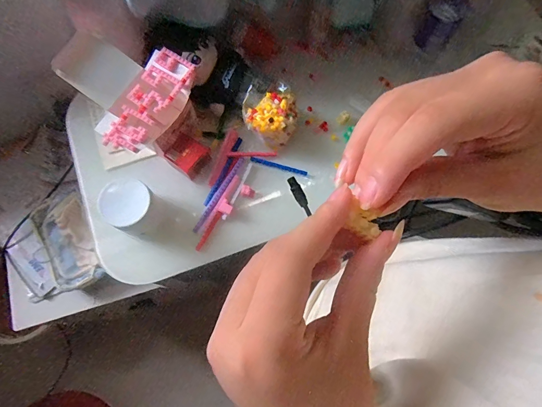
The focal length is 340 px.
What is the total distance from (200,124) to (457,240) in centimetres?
43.9

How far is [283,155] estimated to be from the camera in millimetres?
600

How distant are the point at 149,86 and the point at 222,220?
0.781 feet

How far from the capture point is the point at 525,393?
0.15 meters

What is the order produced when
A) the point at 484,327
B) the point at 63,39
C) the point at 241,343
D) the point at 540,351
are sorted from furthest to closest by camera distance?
1. the point at 63,39
2. the point at 484,327
3. the point at 540,351
4. the point at 241,343

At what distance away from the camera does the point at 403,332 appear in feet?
0.86

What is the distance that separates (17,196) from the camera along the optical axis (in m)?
0.74

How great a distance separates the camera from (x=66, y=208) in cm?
69.2

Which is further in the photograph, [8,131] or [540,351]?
[8,131]

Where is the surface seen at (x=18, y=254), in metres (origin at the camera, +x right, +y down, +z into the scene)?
(-0.522, 0.106, 0.704)

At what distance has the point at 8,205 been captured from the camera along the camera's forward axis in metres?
0.73

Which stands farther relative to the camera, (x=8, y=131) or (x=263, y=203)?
(x=8, y=131)

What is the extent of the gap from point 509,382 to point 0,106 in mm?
890

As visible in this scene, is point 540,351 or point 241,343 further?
point 540,351

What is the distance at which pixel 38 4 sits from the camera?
623 millimetres

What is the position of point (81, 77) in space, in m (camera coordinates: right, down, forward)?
(-0.287, -0.191, 0.516)

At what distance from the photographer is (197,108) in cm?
57.0

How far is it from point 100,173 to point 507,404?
613 millimetres

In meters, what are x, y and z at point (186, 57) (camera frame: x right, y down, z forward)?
(-0.133, -0.230, 0.535)

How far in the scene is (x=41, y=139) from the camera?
73.8 centimetres

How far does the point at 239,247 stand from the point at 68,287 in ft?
1.20

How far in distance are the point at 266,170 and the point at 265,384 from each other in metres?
0.49

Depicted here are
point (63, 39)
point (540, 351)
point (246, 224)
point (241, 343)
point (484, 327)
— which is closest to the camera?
point (241, 343)
